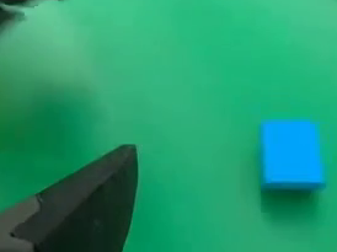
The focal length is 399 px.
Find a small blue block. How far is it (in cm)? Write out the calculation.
Pixel: (292, 154)
Endpoints: (260, 155), (320, 155)
Apparent span = 320 - 260 = 60 px
Real span ≈ 3.0 cm
Distance from the camera = focal length * real span / apparent span = 399 * 3.0 / 60 = 19.9 cm
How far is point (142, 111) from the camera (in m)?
0.260
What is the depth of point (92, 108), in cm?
26.5
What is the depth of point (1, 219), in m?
0.064
